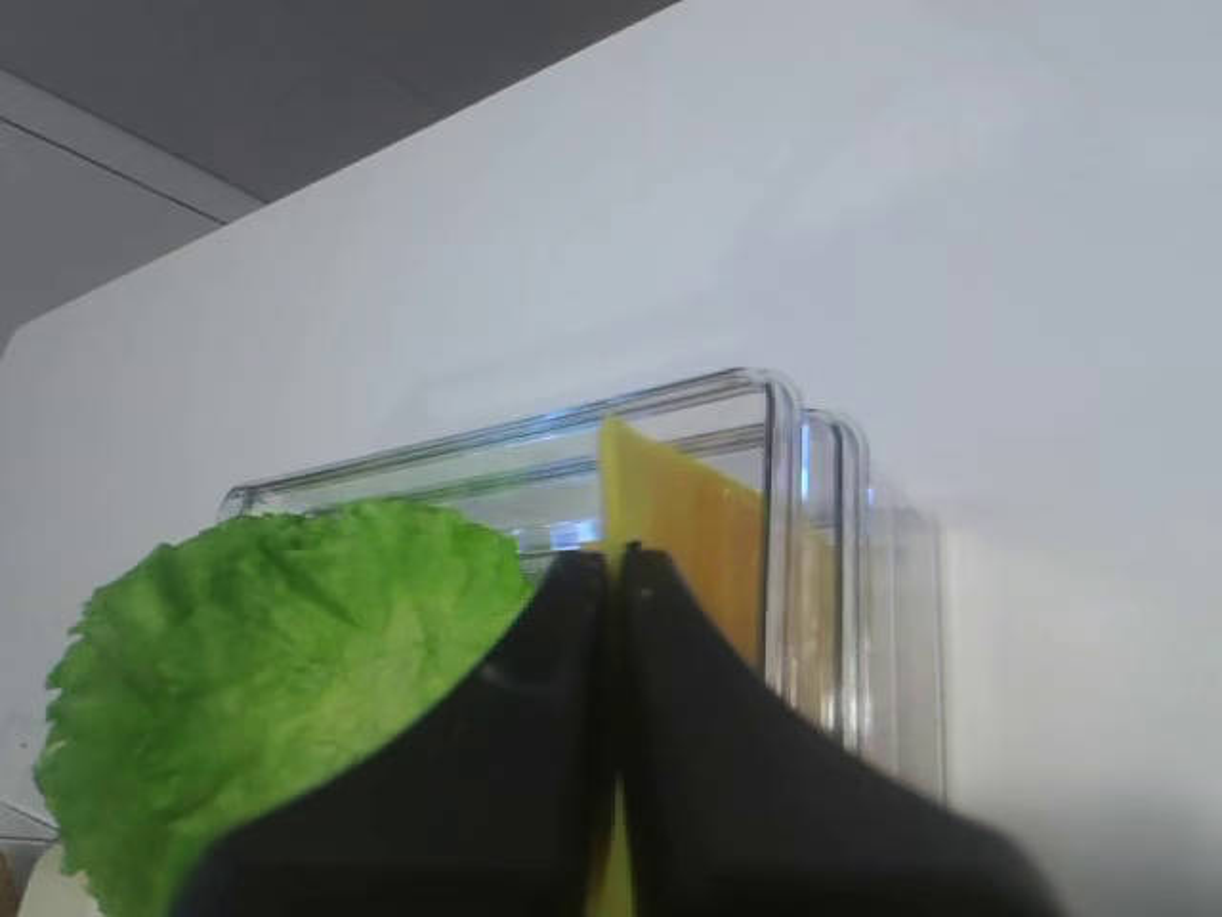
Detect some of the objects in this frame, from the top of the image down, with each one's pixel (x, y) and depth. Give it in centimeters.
1. clear plastic container: [848, 614]; 16.1 cm
2. green lettuce leaf: [245, 663]; 25.7 cm

